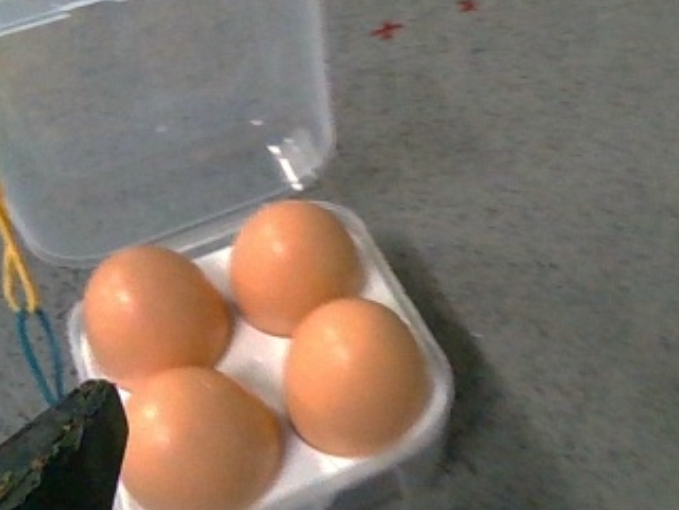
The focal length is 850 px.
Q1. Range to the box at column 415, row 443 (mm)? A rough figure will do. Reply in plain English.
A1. The camera is separated from the box at column 415, row 443 by 233 millimeters.

